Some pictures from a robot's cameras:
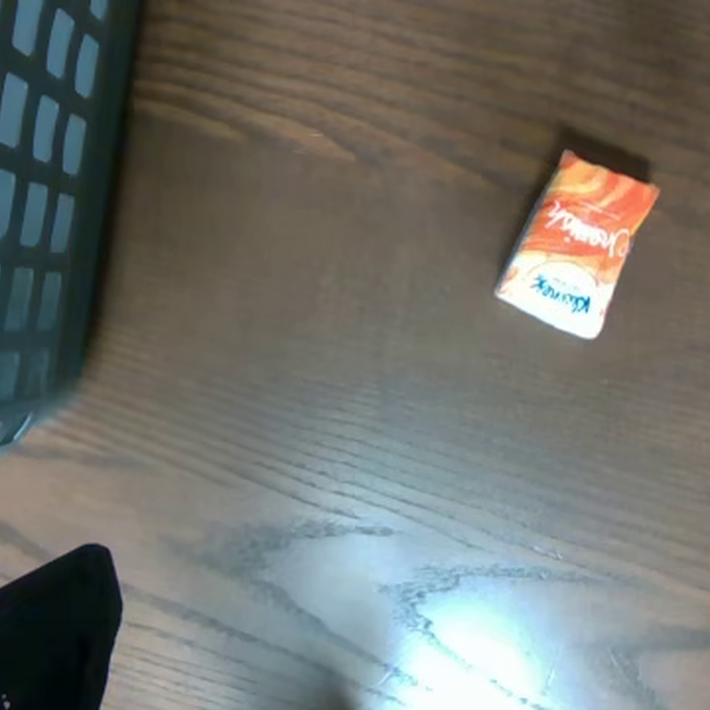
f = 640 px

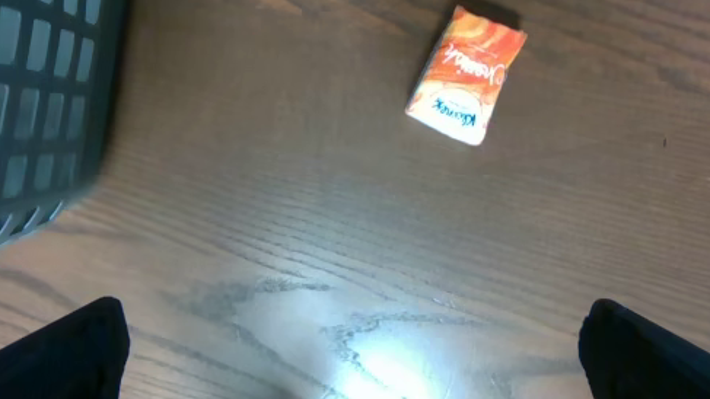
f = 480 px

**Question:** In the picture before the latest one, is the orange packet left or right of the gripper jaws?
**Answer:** right

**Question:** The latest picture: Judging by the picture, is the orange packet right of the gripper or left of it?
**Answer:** right

